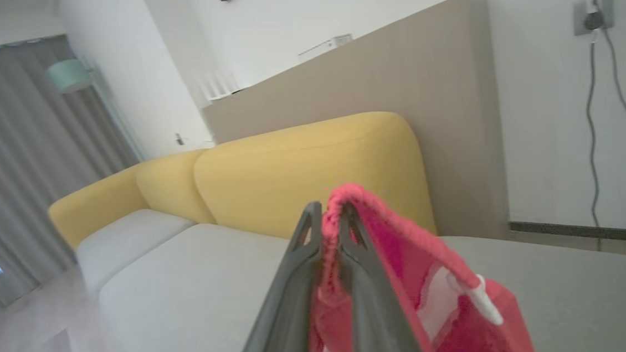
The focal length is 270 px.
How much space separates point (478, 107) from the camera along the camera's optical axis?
0.73 meters

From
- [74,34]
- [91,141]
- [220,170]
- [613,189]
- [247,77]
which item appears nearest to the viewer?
[613,189]

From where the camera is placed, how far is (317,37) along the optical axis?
1260mm

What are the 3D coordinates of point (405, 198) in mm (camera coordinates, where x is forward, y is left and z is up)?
(775, -269, -66)

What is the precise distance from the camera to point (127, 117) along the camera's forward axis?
271.0 centimetres

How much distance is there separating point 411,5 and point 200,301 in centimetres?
119.3

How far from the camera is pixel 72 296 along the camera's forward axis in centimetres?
200.2

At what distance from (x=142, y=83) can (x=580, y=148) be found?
2.54m

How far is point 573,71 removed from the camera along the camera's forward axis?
0.74 meters

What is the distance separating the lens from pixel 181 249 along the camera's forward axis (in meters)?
1.18

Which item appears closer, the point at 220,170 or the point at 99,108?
the point at 220,170

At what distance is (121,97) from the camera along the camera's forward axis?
8.302 feet

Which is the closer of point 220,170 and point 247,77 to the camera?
point 220,170

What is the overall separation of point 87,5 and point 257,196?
7.301 feet

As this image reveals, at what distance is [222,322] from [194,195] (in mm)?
1011

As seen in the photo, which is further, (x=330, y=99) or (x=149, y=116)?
(x=149, y=116)

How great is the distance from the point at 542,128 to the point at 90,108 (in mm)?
3723

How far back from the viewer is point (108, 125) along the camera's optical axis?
2988 millimetres

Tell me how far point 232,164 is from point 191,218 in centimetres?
74.7

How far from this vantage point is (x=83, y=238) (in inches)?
83.90

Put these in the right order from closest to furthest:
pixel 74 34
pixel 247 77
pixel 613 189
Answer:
pixel 613 189 < pixel 247 77 < pixel 74 34

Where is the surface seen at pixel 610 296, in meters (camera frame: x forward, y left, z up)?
(0.374, -0.474, -0.193)

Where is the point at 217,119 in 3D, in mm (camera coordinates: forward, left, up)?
(1644, 558, 334)
